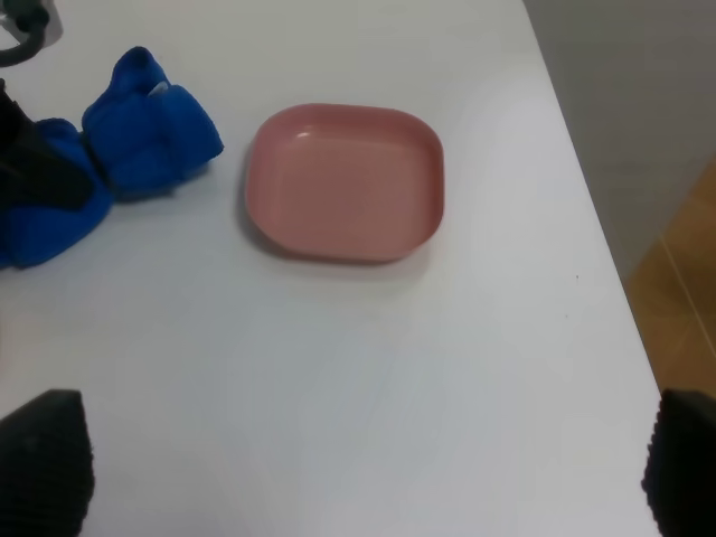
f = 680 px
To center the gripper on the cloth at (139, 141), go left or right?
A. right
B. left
B. left
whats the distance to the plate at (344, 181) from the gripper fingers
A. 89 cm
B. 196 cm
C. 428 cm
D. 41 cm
D. 41 cm
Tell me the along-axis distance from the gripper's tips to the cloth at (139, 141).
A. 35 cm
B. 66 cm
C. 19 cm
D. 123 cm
A. 35 cm
